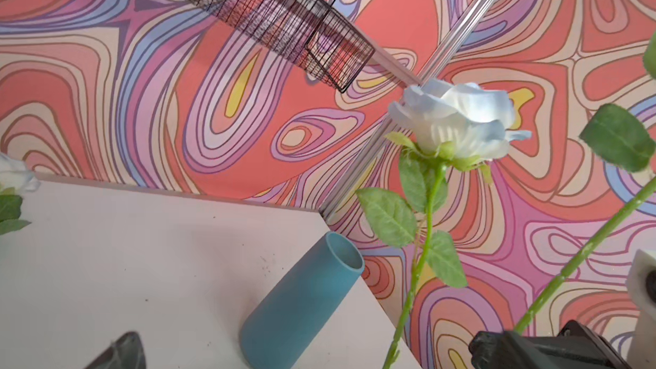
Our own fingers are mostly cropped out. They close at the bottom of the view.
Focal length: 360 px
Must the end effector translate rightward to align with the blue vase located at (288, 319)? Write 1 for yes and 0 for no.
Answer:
0
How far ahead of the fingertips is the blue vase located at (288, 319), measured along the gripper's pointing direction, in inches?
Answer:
11
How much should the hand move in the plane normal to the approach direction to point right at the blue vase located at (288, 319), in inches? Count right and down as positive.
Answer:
[-2, 13]
